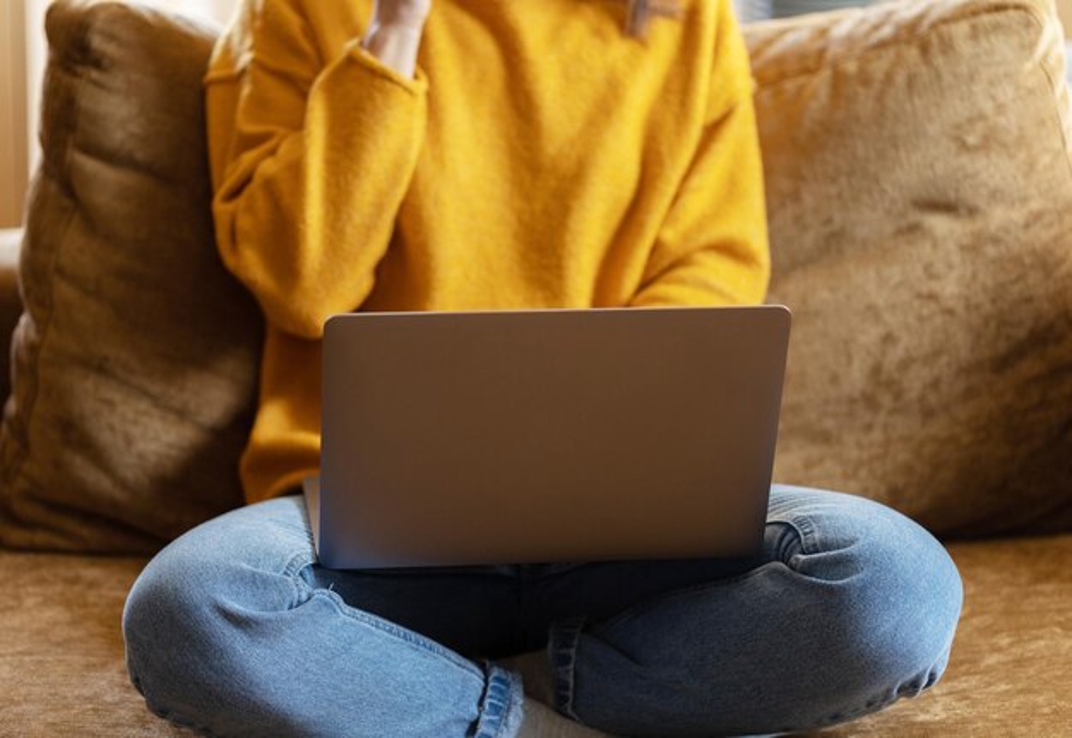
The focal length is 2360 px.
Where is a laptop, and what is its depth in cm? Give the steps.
Position in the image: (547, 435)
Opposite edges: (321, 452), (776, 418)
Span in the image = sqrt((776 - 321)^2 + (452 - 418)^2) = 456 px
Physical span ≈ 30.4 cm
Distance from the camera = focal length * physical span / span in the image = 2360 * 30.4 / 456 = 157.3 cm
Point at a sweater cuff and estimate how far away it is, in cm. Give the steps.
Position in the image: (386, 69)
Opposite edges: (346, 47), (427, 89)
Span in the image = sqrt((427 - 346)^2 + (89 - 47)^2) = 91 px
Physical span ≈ 7.4 cm
Distance from the camera = focal length * physical span / span in the image = 2360 * 7.4 / 91 = 191.9 cm
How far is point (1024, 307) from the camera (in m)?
2.045
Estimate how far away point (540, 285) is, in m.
1.984
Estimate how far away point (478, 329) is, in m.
1.530
